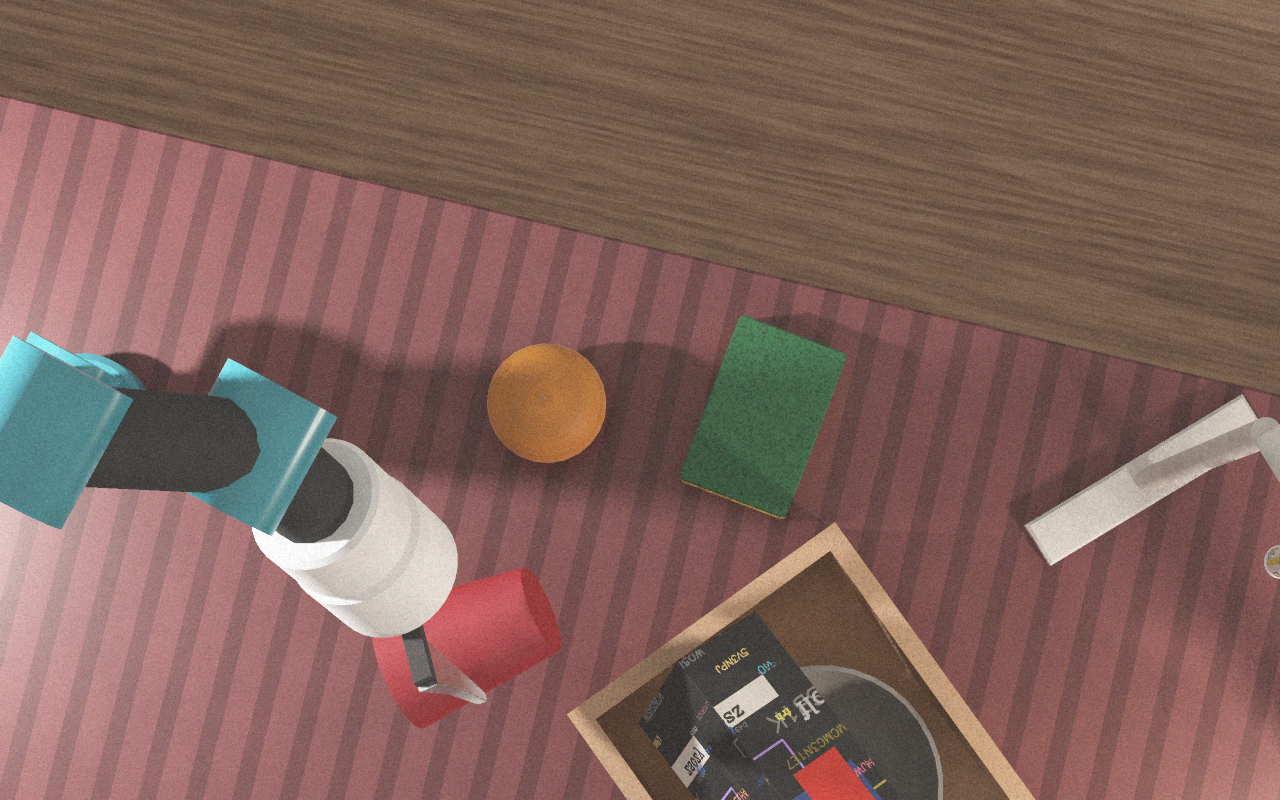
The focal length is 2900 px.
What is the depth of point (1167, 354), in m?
2.560
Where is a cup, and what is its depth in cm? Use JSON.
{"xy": [476, 640], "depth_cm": 162.5}
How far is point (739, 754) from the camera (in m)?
1.659
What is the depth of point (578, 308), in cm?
185.1
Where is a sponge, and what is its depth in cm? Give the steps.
Position in the image: (762, 417)
Edges: (731, 500), (794, 334)
Span in pixels = sqrt((794 - 731)^2 + (500 - 334)^2) = 178 px
Actual span: about 11.2 cm
Depth = focal length * actual span / span in pixels = 2900 * 11.2 / 178 = 182.5 cm
